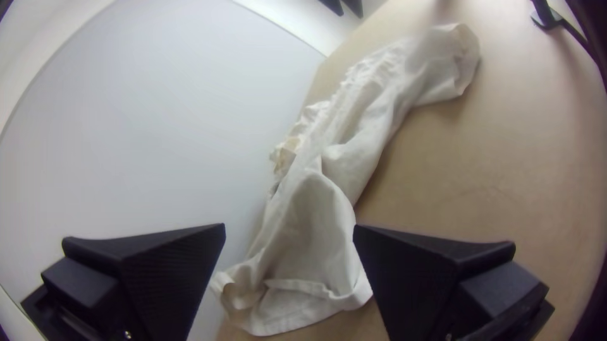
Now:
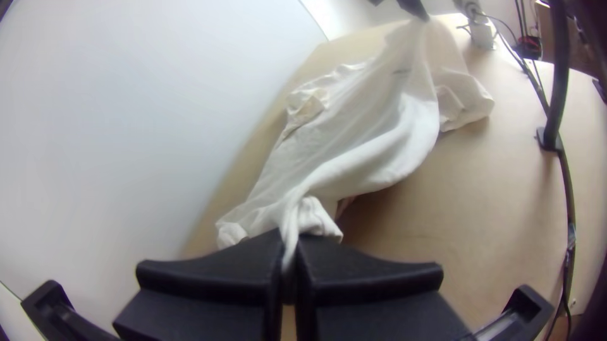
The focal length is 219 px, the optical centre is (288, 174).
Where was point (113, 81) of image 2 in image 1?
[133, 152]
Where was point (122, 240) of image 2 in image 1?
hidden
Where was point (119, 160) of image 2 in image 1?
[154, 221]
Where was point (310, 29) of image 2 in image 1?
[306, 56]
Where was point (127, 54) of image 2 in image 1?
[140, 126]
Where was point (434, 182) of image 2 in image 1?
[452, 126]
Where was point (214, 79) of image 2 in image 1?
[228, 128]
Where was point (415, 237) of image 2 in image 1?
[452, 198]
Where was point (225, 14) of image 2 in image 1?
[220, 67]
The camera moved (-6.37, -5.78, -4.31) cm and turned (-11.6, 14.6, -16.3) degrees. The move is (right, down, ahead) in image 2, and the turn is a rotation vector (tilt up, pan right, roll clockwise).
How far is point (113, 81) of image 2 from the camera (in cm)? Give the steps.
Same point in image 1: (133, 152)
Lens distortion: too large to triangulate
Estimated depth: about 44.8 cm
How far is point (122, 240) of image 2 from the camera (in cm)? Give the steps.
Same point in image 1: hidden, so can't triangulate
Estimated depth: about 50.1 cm
